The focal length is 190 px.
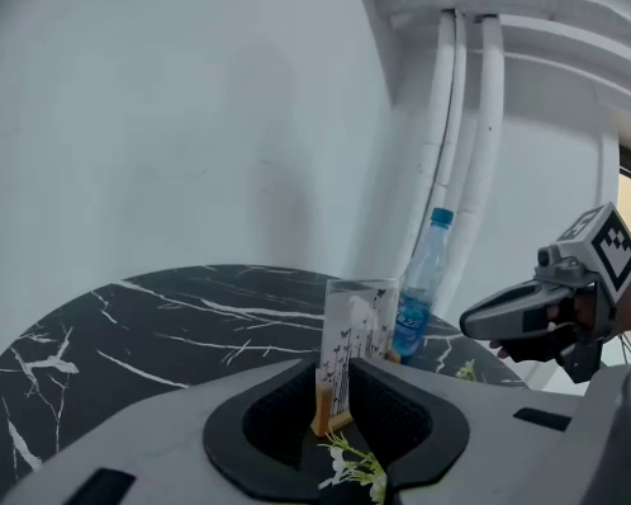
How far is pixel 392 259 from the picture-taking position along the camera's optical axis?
0.88 m

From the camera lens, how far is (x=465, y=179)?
51.9cm

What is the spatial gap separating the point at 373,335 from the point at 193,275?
1.316ft

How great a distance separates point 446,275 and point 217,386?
0.68m

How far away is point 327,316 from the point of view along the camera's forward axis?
134mm

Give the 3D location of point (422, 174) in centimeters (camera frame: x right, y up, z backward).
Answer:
(37.4, 28.2, -59.8)

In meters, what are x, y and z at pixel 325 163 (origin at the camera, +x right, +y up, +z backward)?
(0.031, 0.318, -0.651)

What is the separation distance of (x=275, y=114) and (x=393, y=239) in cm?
70.1

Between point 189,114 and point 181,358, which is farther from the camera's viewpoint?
point 189,114

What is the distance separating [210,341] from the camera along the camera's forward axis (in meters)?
0.22

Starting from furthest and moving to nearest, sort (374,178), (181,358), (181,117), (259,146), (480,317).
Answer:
(374,178) > (259,146) > (181,117) > (181,358) > (480,317)

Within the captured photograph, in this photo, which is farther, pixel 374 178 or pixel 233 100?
pixel 374 178

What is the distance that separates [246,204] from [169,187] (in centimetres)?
19.5

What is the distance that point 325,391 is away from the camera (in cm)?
13.0

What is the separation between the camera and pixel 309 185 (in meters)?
0.63

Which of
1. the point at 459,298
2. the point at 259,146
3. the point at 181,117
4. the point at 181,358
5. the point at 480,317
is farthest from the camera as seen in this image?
the point at 459,298

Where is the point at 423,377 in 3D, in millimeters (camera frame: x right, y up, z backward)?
(49, -57, -69)

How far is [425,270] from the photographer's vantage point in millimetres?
237

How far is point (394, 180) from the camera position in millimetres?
859

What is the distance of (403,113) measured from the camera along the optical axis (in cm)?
81.3

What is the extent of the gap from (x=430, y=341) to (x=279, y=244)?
494mm

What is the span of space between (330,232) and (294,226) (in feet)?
0.61

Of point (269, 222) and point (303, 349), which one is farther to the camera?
point (269, 222)
